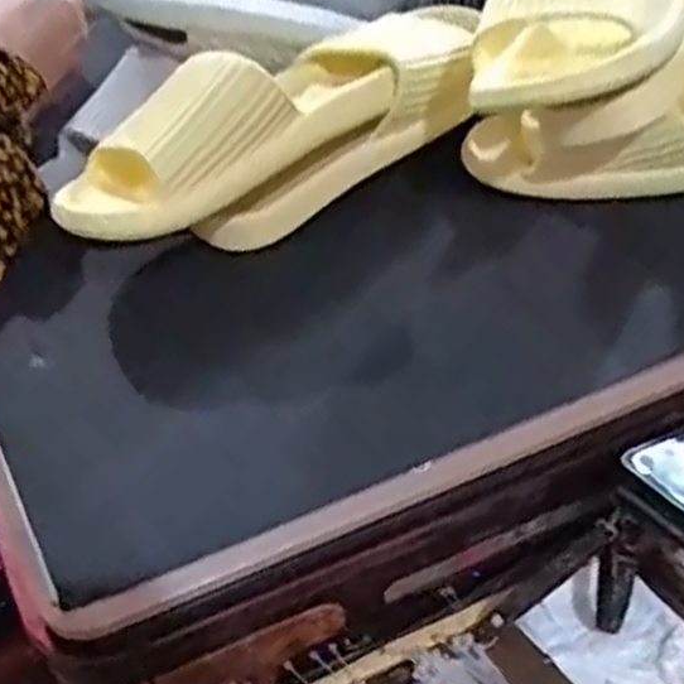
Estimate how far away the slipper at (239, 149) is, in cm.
55.4
